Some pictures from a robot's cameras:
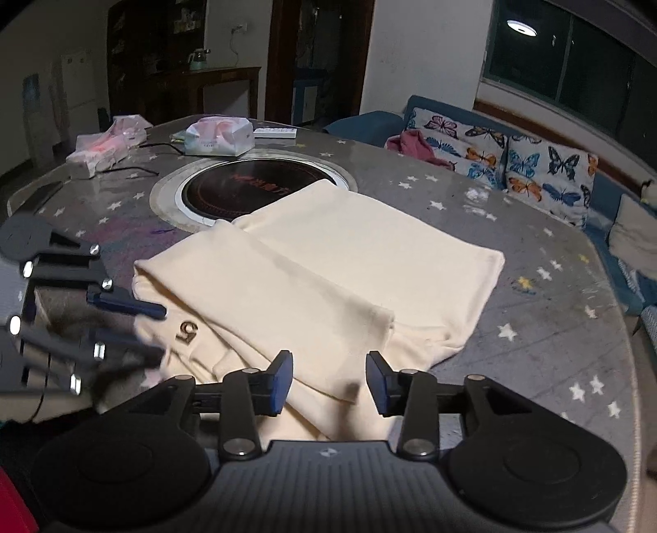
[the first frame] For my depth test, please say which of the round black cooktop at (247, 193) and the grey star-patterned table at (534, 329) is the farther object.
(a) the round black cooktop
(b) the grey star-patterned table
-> a
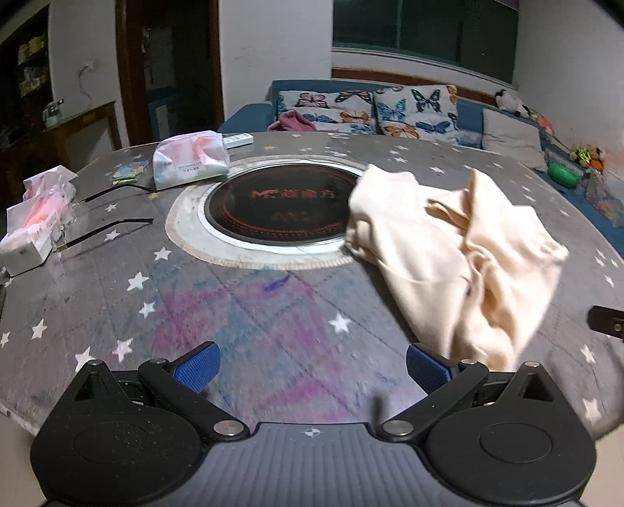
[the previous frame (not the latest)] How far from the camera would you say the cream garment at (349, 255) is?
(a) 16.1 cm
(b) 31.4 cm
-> b
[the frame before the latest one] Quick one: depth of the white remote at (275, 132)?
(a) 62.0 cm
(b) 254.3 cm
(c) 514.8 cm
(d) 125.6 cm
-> a
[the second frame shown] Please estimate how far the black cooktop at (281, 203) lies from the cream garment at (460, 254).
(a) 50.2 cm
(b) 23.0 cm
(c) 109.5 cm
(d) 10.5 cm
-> b
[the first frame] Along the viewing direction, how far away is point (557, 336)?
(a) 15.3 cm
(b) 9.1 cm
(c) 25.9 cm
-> c
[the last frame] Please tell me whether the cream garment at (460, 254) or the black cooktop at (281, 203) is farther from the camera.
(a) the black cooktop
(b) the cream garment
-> a
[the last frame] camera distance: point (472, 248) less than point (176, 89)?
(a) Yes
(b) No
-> a
